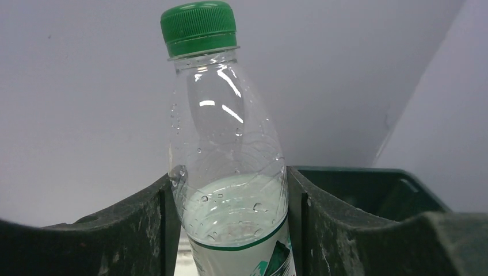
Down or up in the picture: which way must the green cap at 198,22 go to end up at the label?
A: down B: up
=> A: down
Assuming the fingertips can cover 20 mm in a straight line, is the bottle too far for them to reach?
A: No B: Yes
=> B: Yes
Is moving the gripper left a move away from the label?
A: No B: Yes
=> B: Yes
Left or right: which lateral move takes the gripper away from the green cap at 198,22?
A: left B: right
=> B: right
